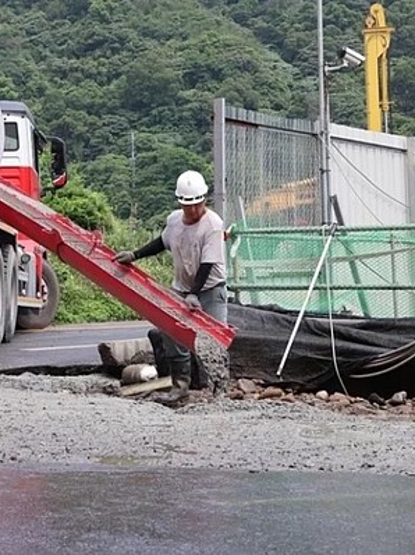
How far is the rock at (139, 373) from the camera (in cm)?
996.1
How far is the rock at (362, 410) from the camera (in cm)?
939.8
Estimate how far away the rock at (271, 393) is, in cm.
1005.5
